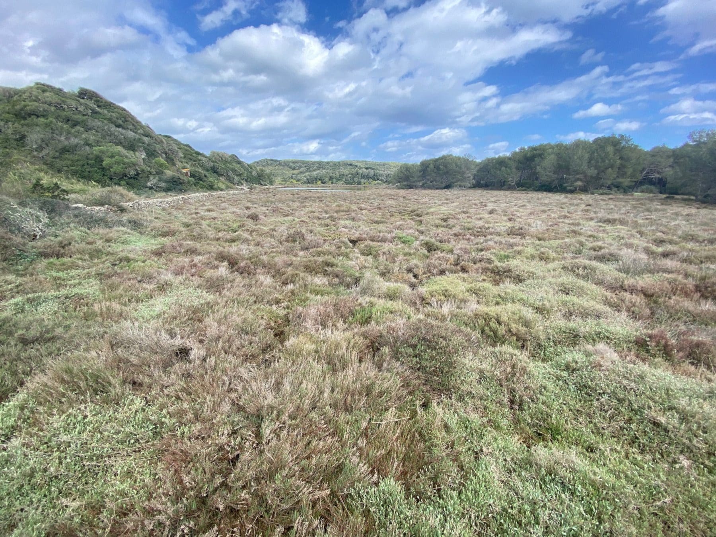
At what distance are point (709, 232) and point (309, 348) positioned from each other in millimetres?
18486

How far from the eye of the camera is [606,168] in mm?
41906

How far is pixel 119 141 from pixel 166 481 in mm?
40513

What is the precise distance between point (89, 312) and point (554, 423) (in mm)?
6739

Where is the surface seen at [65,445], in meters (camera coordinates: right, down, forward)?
(-2.37, 1.43, 2.17)

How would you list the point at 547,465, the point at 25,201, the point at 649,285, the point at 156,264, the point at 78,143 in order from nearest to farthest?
the point at 547,465 → the point at 649,285 → the point at 156,264 → the point at 25,201 → the point at 78,143

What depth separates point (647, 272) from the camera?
6.93m

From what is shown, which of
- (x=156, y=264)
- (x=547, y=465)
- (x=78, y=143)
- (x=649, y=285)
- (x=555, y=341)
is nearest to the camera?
(x=547, y=465)

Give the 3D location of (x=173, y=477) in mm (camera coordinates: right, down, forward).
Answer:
(-1339, 1512, 1945)

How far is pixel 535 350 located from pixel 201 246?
974 centimetres

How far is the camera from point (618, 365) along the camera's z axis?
330 centimetres

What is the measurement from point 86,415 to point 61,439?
32cm

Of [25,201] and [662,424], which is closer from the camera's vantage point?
[662,424]

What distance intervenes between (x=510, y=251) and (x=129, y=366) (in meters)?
10.4

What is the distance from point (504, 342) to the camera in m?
4.22

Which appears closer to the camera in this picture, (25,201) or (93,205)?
(25,201)

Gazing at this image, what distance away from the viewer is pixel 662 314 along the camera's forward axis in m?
4.89

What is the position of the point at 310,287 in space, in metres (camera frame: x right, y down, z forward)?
(-1.10, 0.45, 6.26)

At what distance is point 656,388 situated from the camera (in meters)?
2.92

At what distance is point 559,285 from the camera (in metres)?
6.25

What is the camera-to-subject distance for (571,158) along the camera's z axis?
146 ft

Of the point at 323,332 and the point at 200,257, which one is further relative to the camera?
the point at 200,257

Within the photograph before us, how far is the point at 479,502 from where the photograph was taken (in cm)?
200
